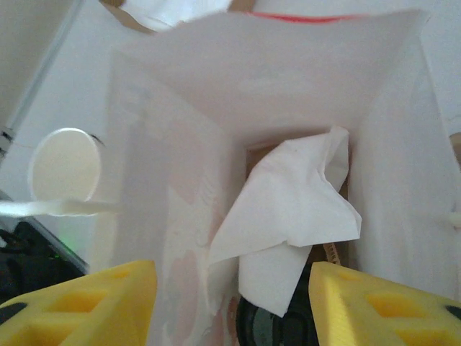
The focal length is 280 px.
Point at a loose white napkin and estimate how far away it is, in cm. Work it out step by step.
Position in the image: (288, 209)
Opposite edges: (239, 271), (347, 160)
Size in the image = √((347 - 239)² + (271 - 160)²) = 155 px
Real size ≈ 12.9 cm
Depth = focal length · real size / size in the image = 280 · 12.9 / 155 = 23.3 cm
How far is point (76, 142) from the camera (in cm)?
27.1
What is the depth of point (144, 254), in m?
0.13
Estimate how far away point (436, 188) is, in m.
0.09
